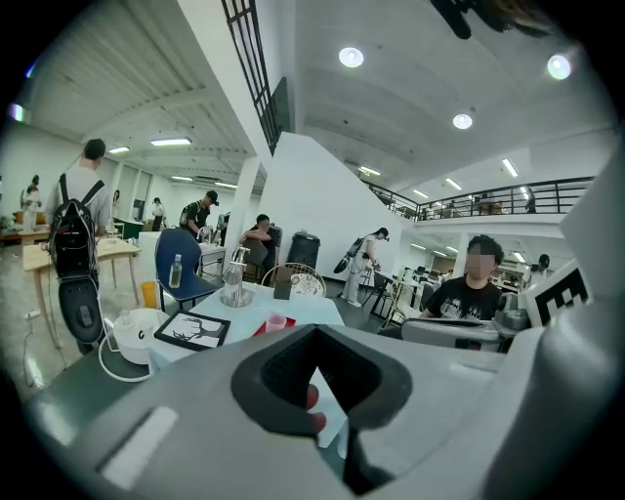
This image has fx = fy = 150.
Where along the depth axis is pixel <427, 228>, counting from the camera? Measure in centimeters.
Somewhere near 407.5 centimeters.

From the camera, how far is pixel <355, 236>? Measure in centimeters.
Estimated at 345.6 centimeters.

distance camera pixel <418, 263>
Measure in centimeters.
Its depth is about 489.6 centimeters.

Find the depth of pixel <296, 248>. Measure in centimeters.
Roughly 280.2 centimeters from the viewpoint.

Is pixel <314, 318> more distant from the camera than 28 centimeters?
yes

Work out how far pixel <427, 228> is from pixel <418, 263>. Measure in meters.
~1.484 meters

